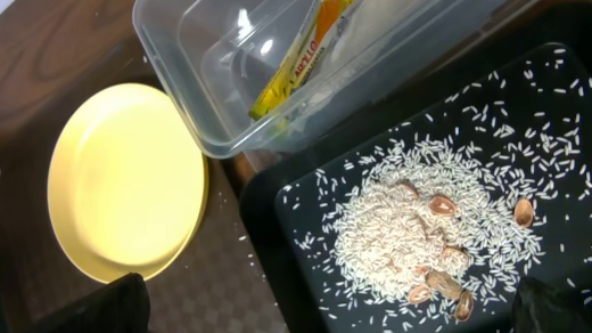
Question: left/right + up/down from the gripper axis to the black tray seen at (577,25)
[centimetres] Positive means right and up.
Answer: (+16.5, +5.9)

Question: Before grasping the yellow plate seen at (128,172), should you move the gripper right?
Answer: Nope.

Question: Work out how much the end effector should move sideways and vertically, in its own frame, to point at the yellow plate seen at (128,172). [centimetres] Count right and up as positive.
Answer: (-19.4, -7.7)

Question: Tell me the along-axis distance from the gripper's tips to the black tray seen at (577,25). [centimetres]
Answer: 18.9

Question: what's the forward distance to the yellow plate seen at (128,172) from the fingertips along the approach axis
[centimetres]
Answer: 25.2

